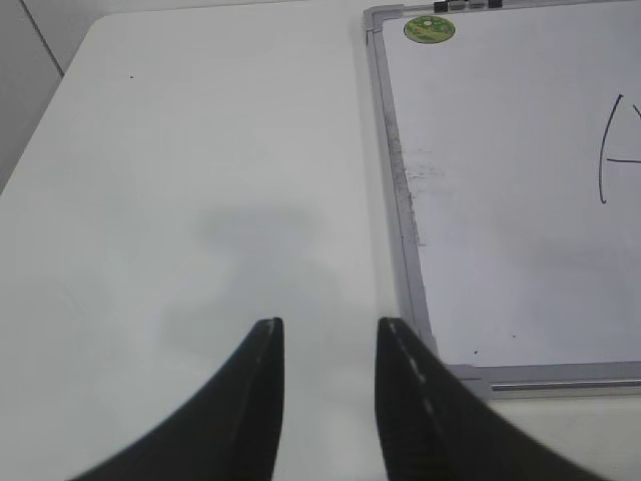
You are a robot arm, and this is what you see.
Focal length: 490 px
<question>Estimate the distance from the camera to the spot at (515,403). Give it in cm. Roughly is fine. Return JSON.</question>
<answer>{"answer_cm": 30}</answer>
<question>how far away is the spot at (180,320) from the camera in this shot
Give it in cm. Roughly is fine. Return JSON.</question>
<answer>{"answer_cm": 35}</answer>
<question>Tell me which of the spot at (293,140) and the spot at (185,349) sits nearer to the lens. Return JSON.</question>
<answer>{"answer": "spot at (185,349)"}</answer>
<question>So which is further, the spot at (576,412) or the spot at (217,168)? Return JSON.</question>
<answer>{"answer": "spot at (217,168)"}</answer>
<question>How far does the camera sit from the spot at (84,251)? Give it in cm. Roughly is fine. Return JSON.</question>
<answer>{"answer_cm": 39}</answer>
